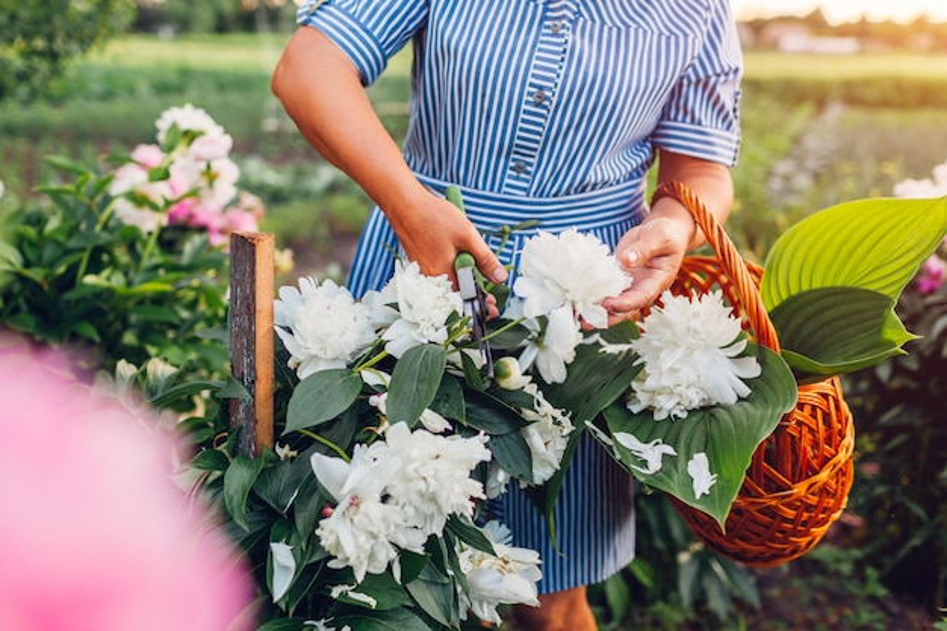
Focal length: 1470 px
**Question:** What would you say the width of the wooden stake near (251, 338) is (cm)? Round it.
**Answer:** 4 cm.

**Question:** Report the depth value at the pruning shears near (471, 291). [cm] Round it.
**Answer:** 151 cm.

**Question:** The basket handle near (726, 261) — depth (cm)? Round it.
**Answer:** 158 cm.

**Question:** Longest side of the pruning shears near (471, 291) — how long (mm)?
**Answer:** 201 mm.

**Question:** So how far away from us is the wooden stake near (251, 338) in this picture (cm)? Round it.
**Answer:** 147 cm.

